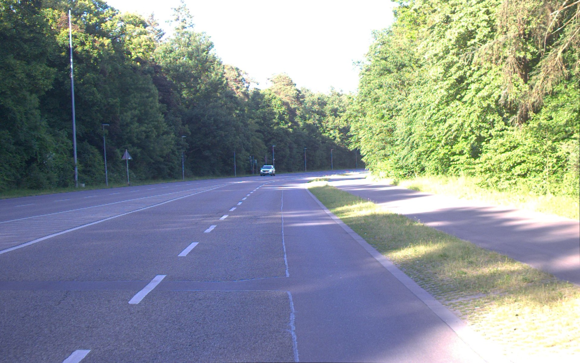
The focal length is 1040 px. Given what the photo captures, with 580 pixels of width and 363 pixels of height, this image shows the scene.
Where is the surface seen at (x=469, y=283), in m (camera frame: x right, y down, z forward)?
(2.34, 1.35, 13.31)

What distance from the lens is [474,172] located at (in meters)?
52.6

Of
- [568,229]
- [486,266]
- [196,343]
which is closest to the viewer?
[196,343]

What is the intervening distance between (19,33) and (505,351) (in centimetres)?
5379

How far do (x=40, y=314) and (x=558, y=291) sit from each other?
5.97m

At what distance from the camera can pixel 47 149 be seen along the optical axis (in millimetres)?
70369

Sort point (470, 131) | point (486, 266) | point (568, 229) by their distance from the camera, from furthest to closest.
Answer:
1. point (470, 131)
2. point (568, 229)
3. point (486, 266)

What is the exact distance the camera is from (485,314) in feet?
35.7

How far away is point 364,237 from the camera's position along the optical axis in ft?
73.6

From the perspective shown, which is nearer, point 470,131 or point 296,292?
point 296,292

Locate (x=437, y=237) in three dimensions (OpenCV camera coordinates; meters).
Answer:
(3.05, 1.20, 21.09)

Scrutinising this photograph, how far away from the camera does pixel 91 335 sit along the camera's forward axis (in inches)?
371

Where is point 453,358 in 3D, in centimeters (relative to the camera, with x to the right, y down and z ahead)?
(135, 147, 844)

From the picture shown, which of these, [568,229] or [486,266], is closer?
[486,266]

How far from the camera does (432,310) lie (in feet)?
37.1

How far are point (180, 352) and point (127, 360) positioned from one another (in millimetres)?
551

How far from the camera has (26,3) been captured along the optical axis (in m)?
60.5

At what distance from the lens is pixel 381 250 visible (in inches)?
749

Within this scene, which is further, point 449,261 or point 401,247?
point 401,247

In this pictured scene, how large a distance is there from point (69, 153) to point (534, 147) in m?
48.9

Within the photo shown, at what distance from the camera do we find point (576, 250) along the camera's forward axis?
58.3 ft

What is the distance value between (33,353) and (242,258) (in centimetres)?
886

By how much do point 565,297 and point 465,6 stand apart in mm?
33420
